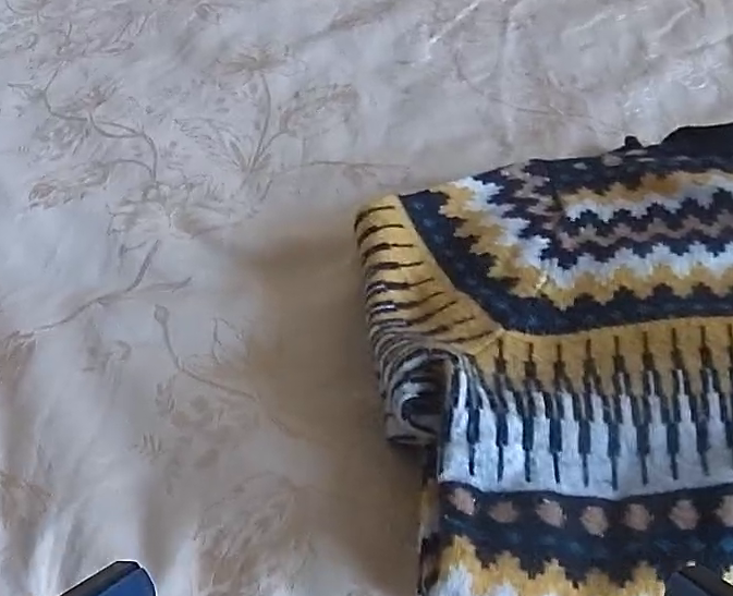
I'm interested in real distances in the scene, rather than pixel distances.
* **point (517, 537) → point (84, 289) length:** 10.1 inches.
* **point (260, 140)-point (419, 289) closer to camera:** Point (419, 289).
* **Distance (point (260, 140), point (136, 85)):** 4.9 inches.
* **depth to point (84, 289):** 15.8 inches.
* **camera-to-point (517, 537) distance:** 9.9 inches.
